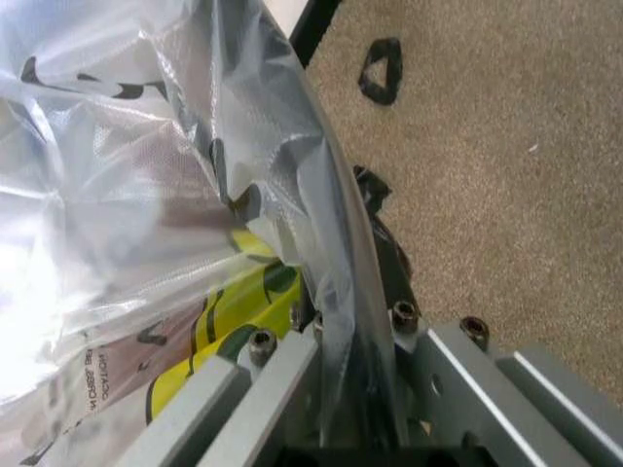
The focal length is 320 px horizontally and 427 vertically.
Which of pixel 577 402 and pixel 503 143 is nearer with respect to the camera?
pixel 577 402

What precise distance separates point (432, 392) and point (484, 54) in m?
0.364

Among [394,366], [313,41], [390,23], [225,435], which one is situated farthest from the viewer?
[313,41]

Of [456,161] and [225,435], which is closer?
[225,435]

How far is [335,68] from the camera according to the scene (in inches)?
18.21

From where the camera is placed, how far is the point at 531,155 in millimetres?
325

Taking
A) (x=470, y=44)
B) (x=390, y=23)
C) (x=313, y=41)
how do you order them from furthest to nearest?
1. (x=313, y=41)
2. (x=390, y=23)
3. (x=470, y=44)

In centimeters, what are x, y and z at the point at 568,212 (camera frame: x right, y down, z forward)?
(25.1, -1.7, 30.3)

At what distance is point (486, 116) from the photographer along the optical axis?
350 mm

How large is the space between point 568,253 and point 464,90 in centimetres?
16.7

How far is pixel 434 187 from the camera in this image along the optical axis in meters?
0.382

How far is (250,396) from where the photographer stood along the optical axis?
6.8 centimetres

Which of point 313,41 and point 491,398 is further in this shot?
point 313,41

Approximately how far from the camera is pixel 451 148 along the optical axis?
1.219 feet

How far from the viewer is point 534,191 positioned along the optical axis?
0.321 metres

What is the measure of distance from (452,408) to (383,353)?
0.021 m

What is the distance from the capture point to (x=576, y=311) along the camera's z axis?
296 mm

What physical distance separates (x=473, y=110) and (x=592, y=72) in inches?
4.00

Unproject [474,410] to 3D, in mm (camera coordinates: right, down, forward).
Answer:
(35, 28, 67)

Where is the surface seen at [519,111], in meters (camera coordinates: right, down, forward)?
(0.223, -0.099, 0.331)

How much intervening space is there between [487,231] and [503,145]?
0.234 feet

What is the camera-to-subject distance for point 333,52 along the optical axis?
0.464 m

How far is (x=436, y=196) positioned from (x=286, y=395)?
356 millimetres
